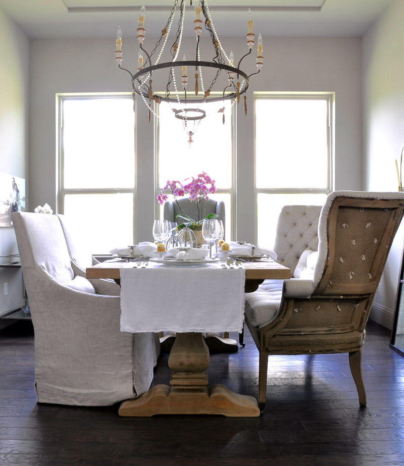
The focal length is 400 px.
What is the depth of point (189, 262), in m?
1.816
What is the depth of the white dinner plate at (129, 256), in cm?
216.3
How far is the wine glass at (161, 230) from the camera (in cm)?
215.2
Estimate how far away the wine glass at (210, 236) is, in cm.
205.3
